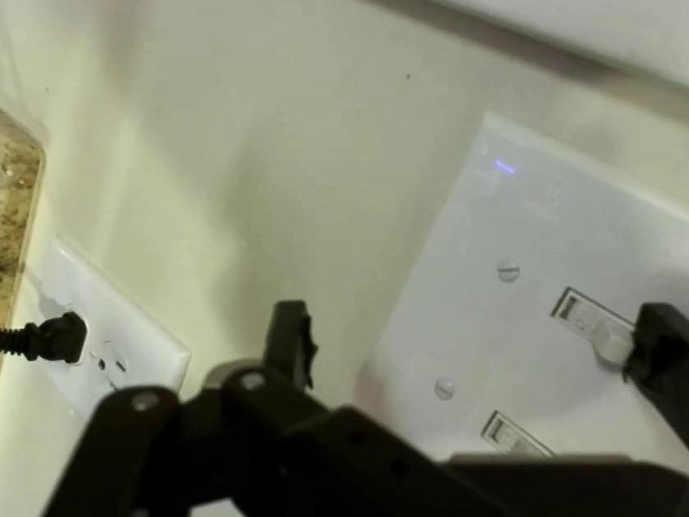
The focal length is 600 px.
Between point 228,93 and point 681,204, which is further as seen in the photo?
point 228,93

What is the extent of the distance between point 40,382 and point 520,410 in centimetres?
29.8

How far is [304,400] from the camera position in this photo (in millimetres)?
109

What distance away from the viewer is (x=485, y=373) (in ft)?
0.628

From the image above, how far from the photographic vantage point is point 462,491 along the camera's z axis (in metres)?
0.077

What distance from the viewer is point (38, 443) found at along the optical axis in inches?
14.66

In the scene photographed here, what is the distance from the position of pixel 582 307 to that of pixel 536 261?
0.019 m

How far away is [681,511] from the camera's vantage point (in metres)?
0.073

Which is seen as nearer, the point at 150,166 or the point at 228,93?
the point at 228,93

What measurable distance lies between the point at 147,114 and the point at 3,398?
0.228 metres

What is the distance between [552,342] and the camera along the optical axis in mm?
178

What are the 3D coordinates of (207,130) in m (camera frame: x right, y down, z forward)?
(-0.060, -0.056, 0.269)

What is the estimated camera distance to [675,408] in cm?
13.6

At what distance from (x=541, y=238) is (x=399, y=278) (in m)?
0.053

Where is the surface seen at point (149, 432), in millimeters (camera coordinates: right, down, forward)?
(-32, 29, 99)

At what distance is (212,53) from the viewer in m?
0.264

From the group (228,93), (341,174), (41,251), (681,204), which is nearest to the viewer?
(681,204)
